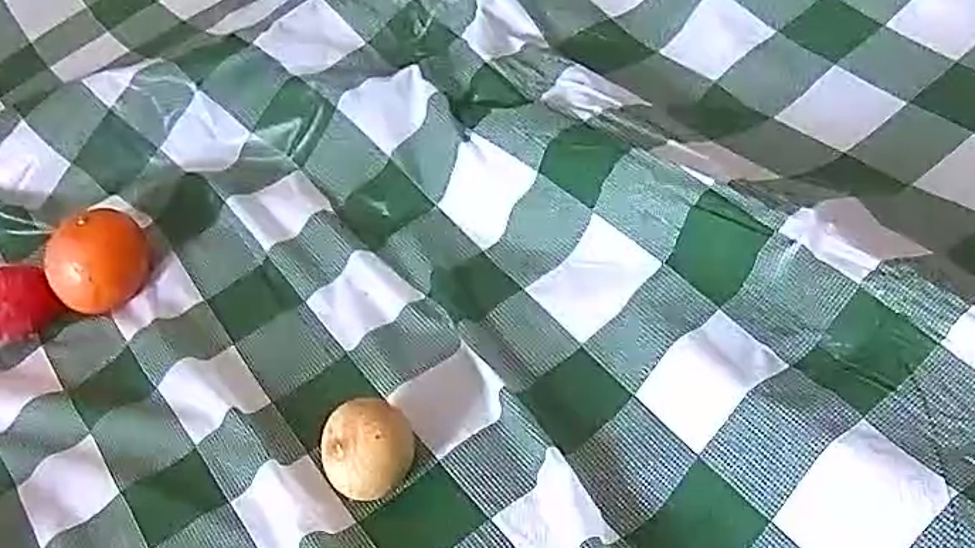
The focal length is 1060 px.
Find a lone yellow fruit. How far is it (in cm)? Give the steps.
Position in the image: (367, 448)
Endpoints: (336, 408), (397, 490)
Apparent size = √((397 - 336)² + (490 - 408)²) = 102 px
Real size ≈ 2.6 cm
Distance from the camera = focal length × real size / apparent size = 1060 × 2.6 / 102 = 27.0 cm
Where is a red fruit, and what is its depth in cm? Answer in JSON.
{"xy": [14, 302], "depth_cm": 34.2}
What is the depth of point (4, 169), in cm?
38.9
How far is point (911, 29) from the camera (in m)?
0.337
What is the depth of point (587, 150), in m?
0.313
